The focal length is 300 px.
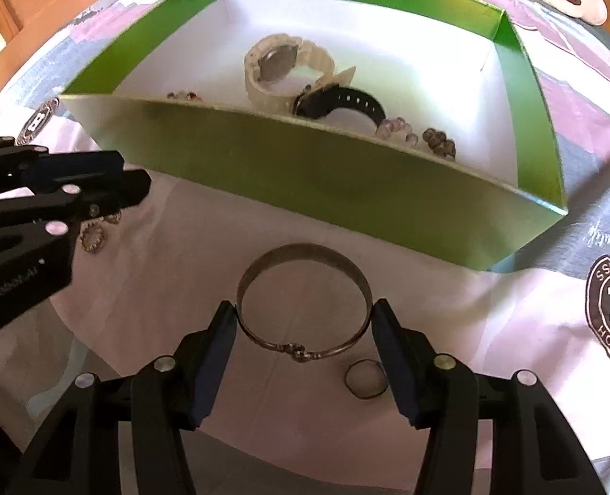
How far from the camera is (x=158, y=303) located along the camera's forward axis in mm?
146

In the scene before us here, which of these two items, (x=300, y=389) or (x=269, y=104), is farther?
(x=269, y=104)

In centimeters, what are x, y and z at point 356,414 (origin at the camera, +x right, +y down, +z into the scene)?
(2.4, 7.9, 12.2)

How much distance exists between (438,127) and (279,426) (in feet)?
0.68

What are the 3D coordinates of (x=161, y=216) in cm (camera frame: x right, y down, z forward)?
(-8.8, -1.8, 16.5)

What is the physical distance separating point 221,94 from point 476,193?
0.642ft

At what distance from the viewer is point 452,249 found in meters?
0.13

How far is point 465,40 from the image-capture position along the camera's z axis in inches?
7.18

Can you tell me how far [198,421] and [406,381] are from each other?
0.196 feet

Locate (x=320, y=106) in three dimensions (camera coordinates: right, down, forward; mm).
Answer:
(10, -92, 176)

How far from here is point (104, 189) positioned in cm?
9.8

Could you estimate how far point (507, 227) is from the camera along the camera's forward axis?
0.10m

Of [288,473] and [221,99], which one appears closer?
[288,473]

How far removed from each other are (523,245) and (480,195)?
0.04 meters

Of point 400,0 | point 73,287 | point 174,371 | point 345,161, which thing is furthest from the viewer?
point 400,0

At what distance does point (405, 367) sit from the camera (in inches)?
3.09

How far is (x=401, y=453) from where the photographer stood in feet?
0.37

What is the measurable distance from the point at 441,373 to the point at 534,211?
2.65 inches

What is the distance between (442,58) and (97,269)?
12.82 inches

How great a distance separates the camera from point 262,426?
0.400 ft

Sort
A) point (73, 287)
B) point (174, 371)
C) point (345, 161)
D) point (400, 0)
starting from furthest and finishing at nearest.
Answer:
point (400, 0), point (73, 287), point (345, 161), point (174, 371)

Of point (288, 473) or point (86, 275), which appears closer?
point (288, 473)

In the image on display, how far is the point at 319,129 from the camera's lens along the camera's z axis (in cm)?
9.1
